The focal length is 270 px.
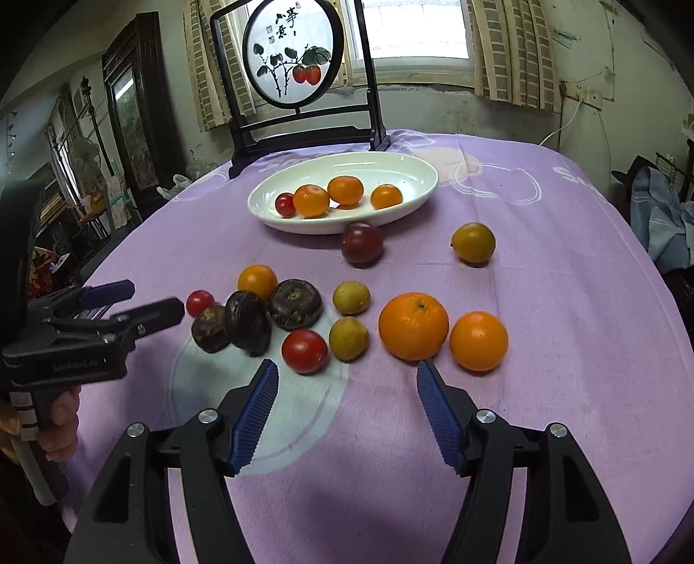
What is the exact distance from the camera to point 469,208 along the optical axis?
29.5 cm

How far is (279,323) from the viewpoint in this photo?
0.200 meters

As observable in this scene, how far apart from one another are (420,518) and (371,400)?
0.080 metres

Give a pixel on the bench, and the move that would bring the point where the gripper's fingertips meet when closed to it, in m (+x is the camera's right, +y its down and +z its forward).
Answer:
[564,303], offset (0.182, -0.029, 0.044)

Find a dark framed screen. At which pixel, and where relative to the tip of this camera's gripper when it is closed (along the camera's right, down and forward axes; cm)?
[299,78], offset (-10.2, -47.8, 27.5)

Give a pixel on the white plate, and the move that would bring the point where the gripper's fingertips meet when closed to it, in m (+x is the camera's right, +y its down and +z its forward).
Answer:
(416, 171), offset (0.098, -0.217, 0.223)

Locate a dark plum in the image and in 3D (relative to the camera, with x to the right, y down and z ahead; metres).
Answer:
[361,243], at (0.012, -0.046, 0.233)

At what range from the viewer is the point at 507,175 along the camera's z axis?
1.115 feet

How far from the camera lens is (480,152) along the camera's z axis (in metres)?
0.412

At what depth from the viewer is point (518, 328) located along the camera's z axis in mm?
170

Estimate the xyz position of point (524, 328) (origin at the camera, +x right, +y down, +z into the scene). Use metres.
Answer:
(0.133, 0.025, 0.169)

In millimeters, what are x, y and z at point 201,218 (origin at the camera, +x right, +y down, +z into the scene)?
(-250, -131, 394)

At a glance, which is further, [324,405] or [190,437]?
[324,405]

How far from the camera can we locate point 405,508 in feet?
0.346

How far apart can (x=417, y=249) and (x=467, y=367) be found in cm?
13.9

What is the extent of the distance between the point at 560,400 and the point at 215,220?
474 mm

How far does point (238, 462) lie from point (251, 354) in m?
0.138

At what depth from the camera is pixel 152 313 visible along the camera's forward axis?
0.124 meters

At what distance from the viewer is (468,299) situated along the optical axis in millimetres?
202

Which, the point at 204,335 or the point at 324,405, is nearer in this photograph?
the point at 324,405

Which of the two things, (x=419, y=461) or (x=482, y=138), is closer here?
(x=419, y=461)
